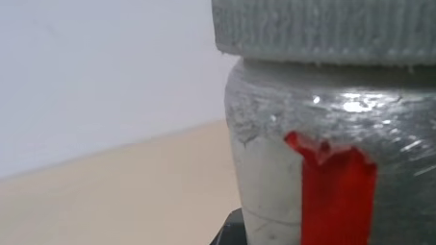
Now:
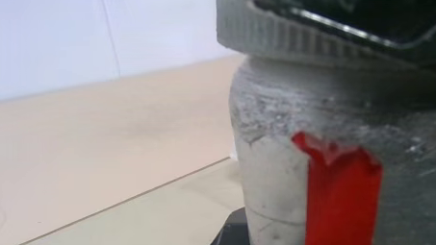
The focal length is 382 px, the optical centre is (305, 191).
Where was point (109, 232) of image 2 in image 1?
out of view
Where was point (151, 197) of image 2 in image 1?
hidden
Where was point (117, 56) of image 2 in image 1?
hidden
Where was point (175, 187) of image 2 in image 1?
hidden
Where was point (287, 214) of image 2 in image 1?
moved
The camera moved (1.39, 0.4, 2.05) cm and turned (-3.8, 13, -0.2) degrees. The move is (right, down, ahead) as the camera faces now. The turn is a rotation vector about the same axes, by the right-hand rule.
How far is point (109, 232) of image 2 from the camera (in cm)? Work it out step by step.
Same point in image 1: out of view, so can't triangulate
Depth by eye ≈ 23.1 cm
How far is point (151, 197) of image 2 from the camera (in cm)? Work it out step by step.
Same point in image 1: hidden, so can't triangulate
Depth by eye ≈ 26.9 cm
